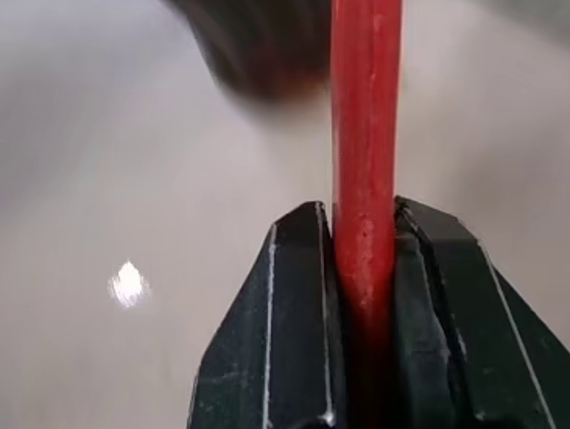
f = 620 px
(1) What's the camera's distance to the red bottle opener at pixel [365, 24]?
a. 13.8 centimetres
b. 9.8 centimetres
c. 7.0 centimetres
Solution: c.
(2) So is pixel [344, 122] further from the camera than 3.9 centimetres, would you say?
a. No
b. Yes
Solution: b.
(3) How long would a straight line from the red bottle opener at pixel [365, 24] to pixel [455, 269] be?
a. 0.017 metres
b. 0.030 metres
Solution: b.
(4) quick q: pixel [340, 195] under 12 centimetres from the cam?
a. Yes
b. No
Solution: a.
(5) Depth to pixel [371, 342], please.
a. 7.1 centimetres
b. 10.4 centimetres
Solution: a.
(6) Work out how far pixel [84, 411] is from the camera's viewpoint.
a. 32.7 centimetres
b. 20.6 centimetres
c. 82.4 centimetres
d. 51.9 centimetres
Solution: b.
